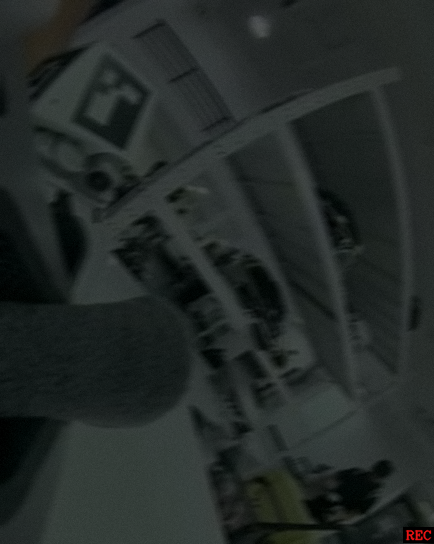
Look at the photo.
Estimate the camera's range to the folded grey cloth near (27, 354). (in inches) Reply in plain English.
The depth at the folded grey cloth near (27, 354) is 2.1 inches.
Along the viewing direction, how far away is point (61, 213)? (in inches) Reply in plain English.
The z-distance from the camera to point (61, 213) is 7.0 inches.
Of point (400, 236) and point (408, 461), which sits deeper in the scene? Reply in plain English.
Ranking point (400, 236) and point (408, 461) by depth, the farther comes out as point (408, 461).
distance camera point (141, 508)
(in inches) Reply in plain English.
The distance from the camera to point (141, 508) is 8.5 inches.
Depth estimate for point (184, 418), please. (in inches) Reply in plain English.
Point (184, 418) has a depth from the camera of 20.8 inches.
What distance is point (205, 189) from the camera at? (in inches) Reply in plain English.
Seen from the camera, point (205, 189) lies at a depth of 280.3 inches.
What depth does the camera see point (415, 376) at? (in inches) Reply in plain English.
Point (415, 376) is at a depth of 118.4 inches.
